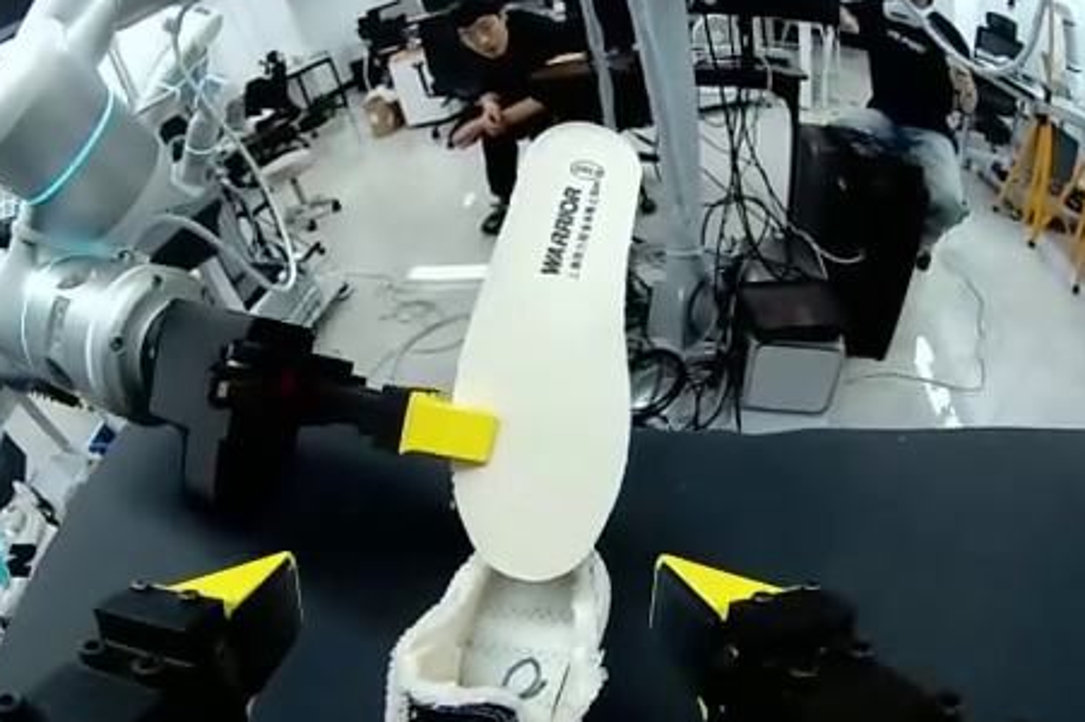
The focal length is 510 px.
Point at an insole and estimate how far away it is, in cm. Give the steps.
Location: (547, 354)
Endpoints: (462, 349), (626, 356)
Size in the image = sqrt((626 - 462)^2 + (356 - 349)^2) = 164 px
Actual size ≈ 7.3 cm
Depth = focal length * actual size / size in the image = 510 * 7.3 / 164 = 22.7 cm
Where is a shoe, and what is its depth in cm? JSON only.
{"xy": [499, 675], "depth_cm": 25.5}
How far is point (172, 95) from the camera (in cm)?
98.3
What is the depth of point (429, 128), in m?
3.691
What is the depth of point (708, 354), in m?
1.172
